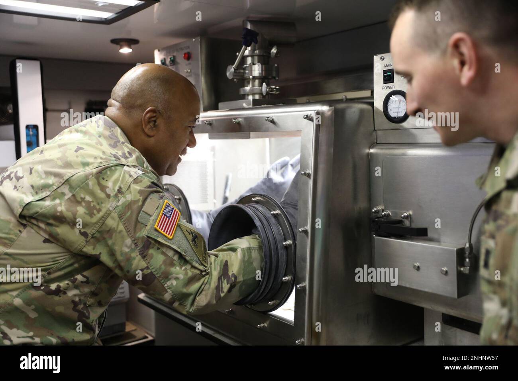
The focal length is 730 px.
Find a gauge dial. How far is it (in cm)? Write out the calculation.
Location: (395, 106)
Edge pixels: (395, 90), (396, 122)
Size in the image = sqrt((396 - 395)**2 + (122 - 90)**2) = 32 px
True size ~ 7.1 cm
Depth = focal length * true size / size in the image = 730 * 7.1 / 32 = 162.0 cm
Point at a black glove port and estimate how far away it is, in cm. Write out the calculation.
Location: (272, 246)
Edge pixels: (243, 197), (283, 303)
Size in the image = sqrt((283 - 243)**2 + (303 - 197)**2) = 113 px
True size ~ 26.7 cm
Depth = focal length * true size / size in the image = 730 * 26.7 / 113 = 172.5 cm
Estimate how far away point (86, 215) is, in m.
1.454
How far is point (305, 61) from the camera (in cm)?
230.7
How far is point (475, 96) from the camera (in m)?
1.094
